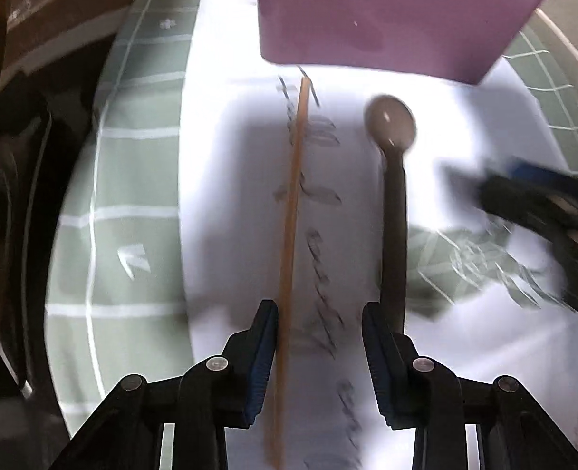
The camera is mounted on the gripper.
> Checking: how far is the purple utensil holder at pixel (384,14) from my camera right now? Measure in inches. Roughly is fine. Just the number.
5
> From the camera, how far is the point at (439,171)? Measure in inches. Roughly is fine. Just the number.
6
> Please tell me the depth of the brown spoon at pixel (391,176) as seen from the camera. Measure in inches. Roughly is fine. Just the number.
6
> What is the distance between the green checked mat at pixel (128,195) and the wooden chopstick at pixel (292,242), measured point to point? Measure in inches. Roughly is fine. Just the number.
3
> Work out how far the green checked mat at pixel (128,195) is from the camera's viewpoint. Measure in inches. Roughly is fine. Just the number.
5
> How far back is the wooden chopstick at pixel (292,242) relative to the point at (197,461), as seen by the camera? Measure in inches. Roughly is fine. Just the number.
4
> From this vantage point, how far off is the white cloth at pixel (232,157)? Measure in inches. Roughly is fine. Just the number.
6
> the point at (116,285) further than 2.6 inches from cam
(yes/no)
Yes.
